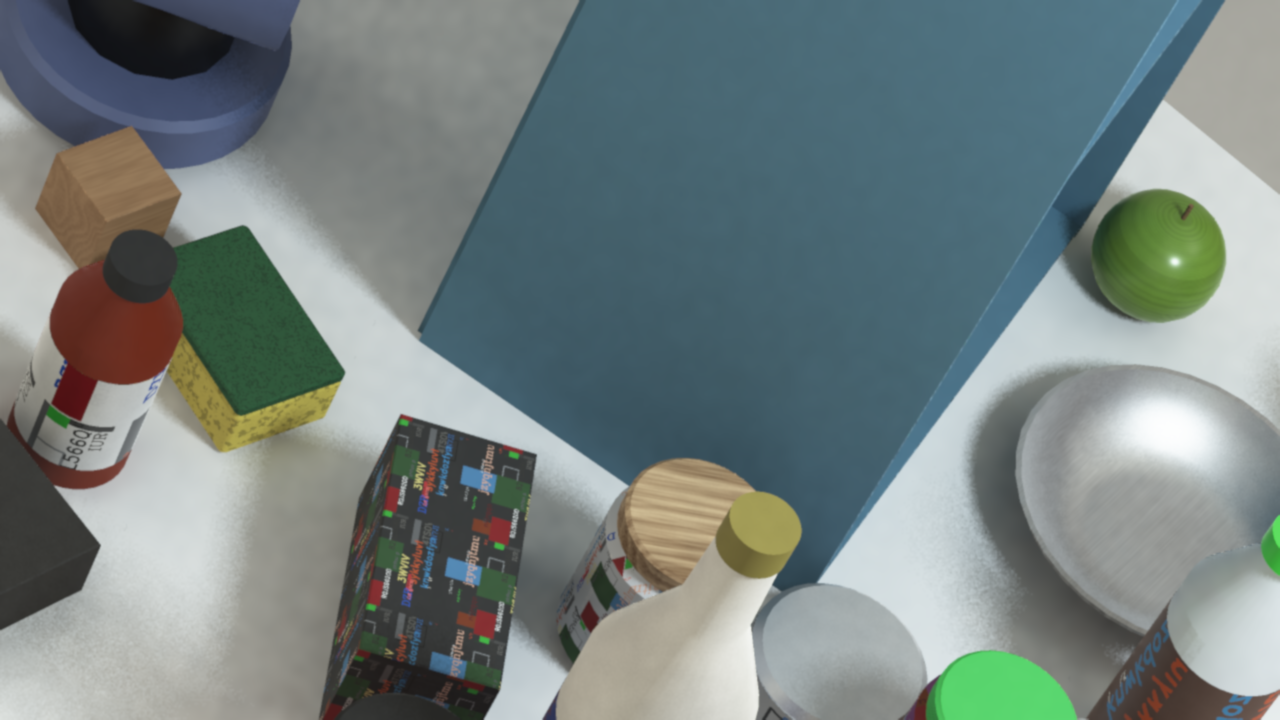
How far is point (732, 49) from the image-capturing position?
7.624ft

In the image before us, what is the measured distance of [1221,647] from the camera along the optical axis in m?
2.400

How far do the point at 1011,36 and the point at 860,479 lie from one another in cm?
28.3

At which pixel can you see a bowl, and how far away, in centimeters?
(1143, 483), 262.5 centimeters

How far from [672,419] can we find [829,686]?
5.63 inches

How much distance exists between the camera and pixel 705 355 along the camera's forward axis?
2447 millimetres

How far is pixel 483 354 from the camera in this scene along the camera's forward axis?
2.520 meters

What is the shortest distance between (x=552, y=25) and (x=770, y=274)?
331mm

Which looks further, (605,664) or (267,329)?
(267,329)

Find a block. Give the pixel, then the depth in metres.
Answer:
(105,195), 2.472 metres

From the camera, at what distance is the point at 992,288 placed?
2.334 meters

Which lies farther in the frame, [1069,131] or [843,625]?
[843,625]

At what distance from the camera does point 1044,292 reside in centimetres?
268.4

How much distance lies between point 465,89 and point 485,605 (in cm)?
35.9

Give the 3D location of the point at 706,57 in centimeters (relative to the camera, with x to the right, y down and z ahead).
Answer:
(2.8, -13.0, 233.4)

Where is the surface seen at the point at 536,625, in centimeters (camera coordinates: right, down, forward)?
(-4.7, 12.0, 246.1)

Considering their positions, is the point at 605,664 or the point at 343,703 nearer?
the point at 605,664

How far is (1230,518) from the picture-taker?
8.625 ft

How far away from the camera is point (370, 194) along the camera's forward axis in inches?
101.59
